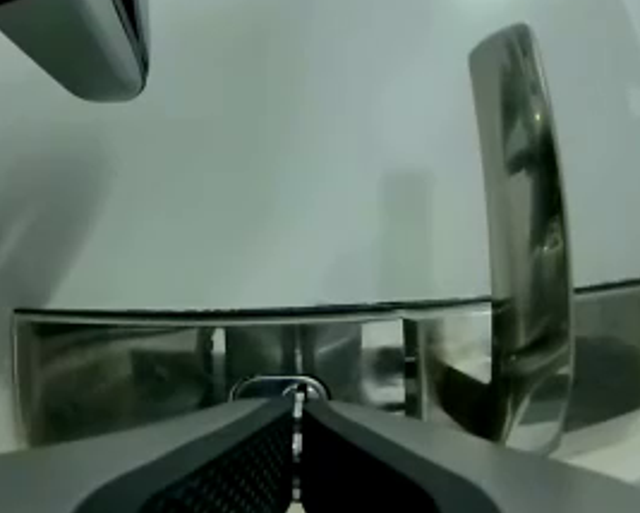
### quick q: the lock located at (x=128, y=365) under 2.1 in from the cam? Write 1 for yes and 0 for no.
0

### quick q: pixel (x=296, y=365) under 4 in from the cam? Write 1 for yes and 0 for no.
0

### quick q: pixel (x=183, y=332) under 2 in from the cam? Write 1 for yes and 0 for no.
0

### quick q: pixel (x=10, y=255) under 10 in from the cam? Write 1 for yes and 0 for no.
1

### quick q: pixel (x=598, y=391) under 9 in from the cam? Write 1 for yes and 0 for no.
1

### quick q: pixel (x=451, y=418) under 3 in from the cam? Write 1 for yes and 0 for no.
0

